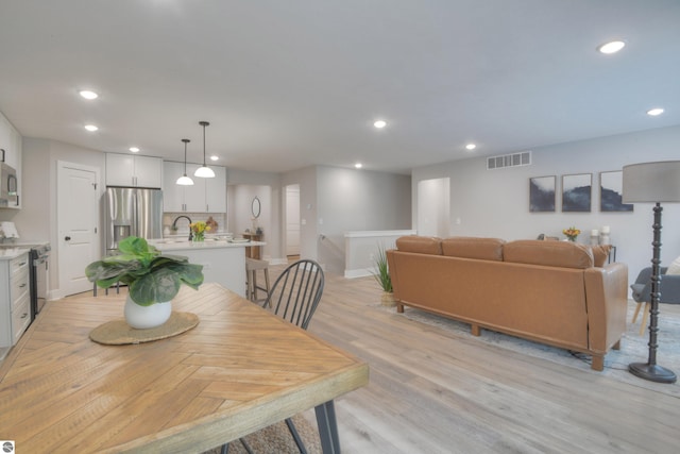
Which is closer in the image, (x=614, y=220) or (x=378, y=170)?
(x=614, y=220)

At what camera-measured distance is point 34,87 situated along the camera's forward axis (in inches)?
111

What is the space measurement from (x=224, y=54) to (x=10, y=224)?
4113 millimetres

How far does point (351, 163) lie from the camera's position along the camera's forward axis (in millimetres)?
6727

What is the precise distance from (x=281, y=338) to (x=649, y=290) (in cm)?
353

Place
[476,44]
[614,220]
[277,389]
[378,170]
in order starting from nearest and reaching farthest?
1. [277,389]
2. [476,44]
3. [614,220]
4. [378,170]

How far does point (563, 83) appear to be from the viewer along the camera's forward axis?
283 centimetres

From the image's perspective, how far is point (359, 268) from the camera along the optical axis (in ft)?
21.0

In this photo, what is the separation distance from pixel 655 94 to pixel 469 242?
2.28 meters

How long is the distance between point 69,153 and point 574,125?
725cm

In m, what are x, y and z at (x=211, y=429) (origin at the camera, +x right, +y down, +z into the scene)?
(-0.27, 0.43, 0.67)

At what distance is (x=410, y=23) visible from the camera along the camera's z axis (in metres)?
1.98

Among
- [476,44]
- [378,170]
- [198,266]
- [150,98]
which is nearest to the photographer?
[198,266]

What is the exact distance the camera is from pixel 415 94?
10.1 feet

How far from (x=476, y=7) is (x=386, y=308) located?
3220 millimetres

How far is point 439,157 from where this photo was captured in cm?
622

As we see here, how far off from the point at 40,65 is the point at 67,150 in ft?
10.1

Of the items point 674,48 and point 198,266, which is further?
point 674,48

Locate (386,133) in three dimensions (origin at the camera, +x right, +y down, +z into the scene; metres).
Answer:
(0.64, -1.30, 4.44)

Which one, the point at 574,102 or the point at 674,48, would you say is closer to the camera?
the point at 674,48

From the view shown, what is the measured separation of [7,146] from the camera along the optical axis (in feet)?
12.4

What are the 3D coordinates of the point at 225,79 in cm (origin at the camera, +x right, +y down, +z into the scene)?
(-97, -126, 271)

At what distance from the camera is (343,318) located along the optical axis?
12.1 ft
